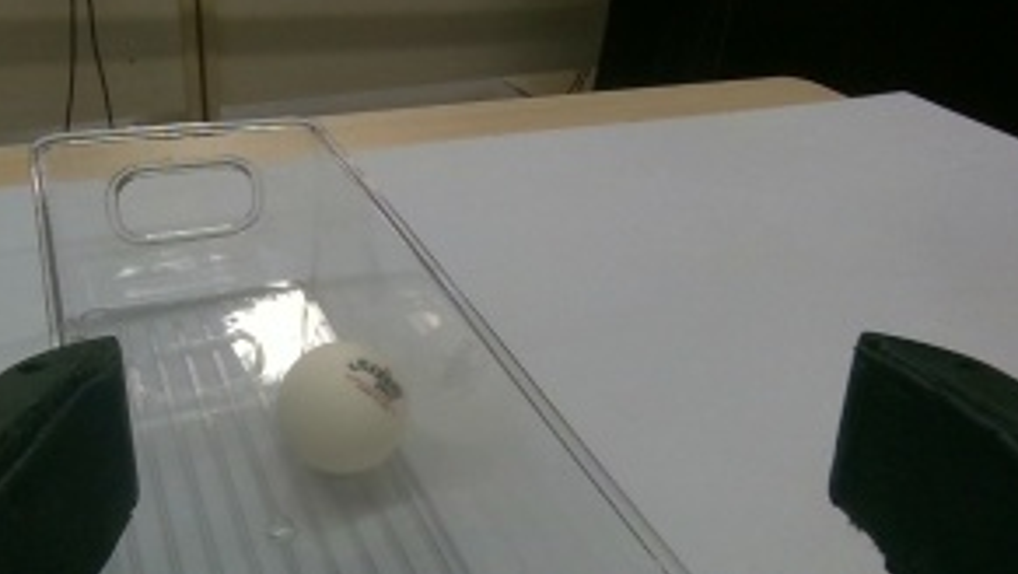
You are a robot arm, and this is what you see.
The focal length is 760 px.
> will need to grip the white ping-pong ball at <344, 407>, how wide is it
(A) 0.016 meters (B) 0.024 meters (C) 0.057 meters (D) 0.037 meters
(D) 0.037 meters
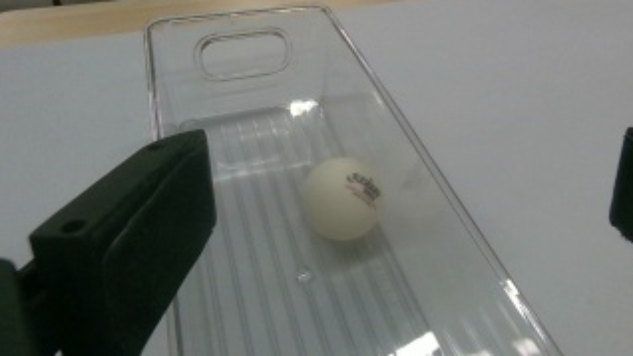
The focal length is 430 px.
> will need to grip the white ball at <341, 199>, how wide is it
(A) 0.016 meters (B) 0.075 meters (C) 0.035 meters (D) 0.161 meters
(C) 0.035 meters
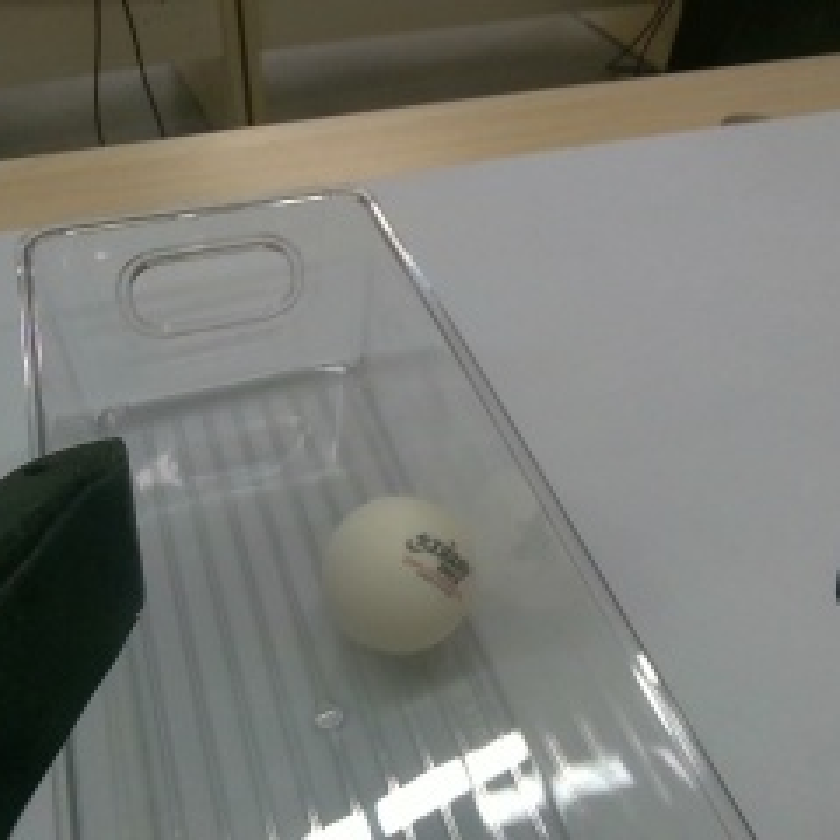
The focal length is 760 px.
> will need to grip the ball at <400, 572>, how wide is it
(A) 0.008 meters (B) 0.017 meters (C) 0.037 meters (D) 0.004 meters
(C) 0.037 meters
